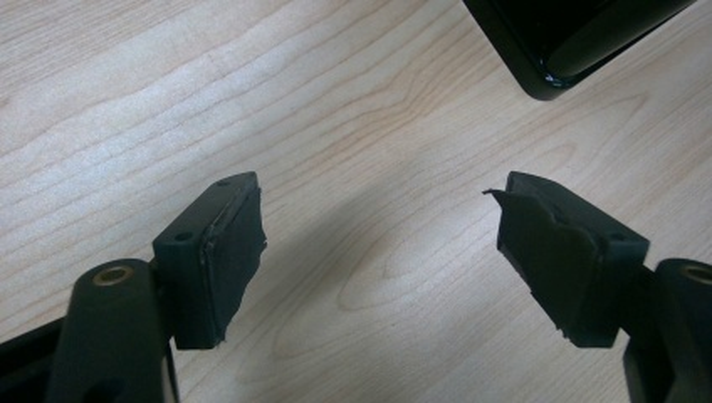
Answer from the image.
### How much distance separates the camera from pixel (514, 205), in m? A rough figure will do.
The camera is 0.09 m from pixel (514, 205).

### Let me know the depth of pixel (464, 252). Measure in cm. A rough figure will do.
15 cm.

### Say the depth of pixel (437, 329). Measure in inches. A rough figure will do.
Maybe 6 in.

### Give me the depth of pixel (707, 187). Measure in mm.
Roughly 172 mm.

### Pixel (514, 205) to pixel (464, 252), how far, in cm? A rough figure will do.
Around 6 cm.

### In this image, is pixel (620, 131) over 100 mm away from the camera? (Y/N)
Y.

